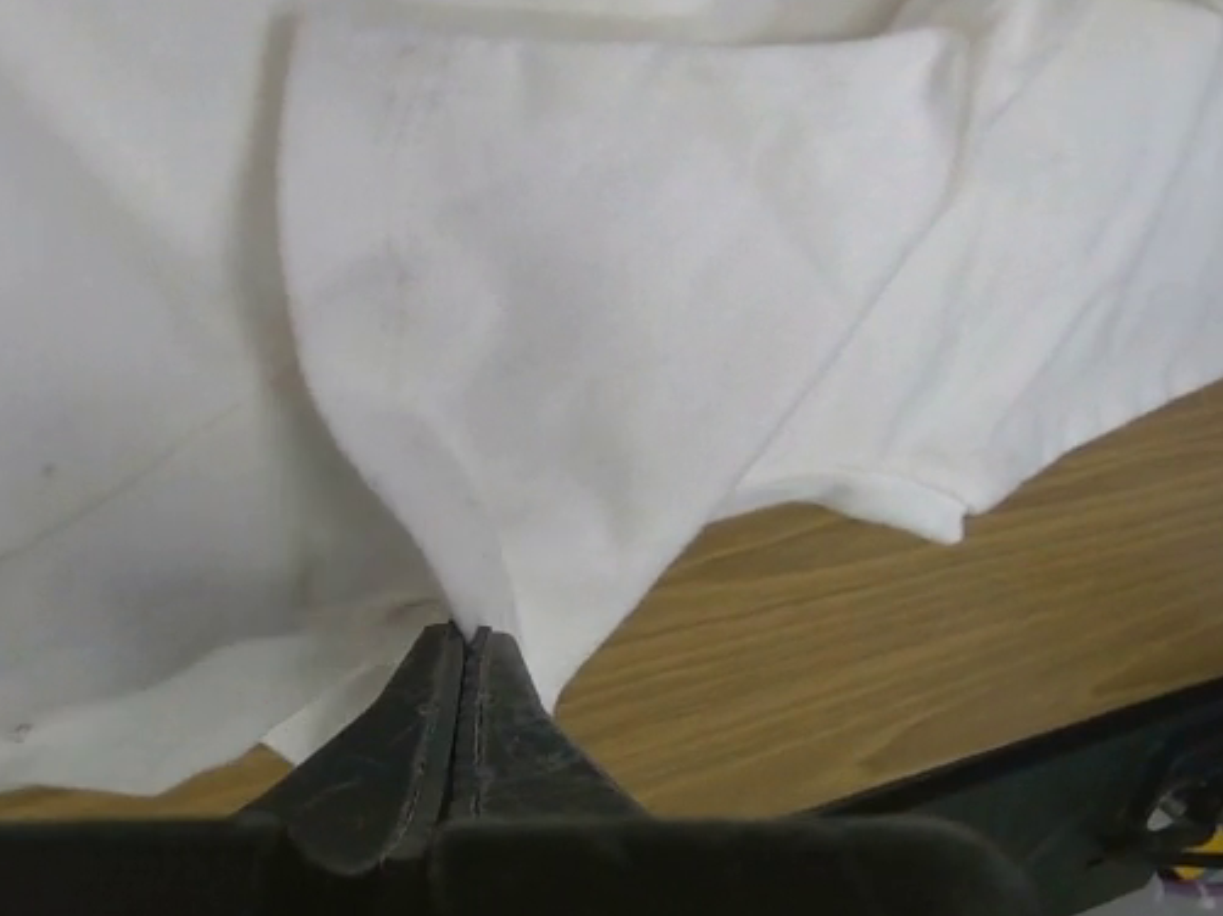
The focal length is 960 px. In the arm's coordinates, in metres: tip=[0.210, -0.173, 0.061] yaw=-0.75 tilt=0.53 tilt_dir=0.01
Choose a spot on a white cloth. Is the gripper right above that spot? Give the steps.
White cloth: at (651, 259)
Where the gripper would land: (419, 566)
Error right in the picture ≈ 0.040 m
Error up in the picture ≈ 0.051 m
Picture right, in the arm's axes = (cos(yaw), sin(yaw)) = (cos(-0.75), sin(-0.75)) = (0.732, -0.682)
Picture up, in the arm's axes = (-sin(yaw), cos(yaw)) = (0.682, 0.732)
Move = error right × picture right + error up × picture up = 0.040 × (0.732, -0.682) + 0.051 × (0.682, 0.732) = (0.064, 0.010) m
Target = tip + move = (0.210, -0.173) + (0.064, 0.010) = (0.274, -0.163) m
Length of the move = √(0.064² + 0.010²) = 0.065 m
Lined up (within 0.02 m)? 0.065 ≥ 0.02, so no
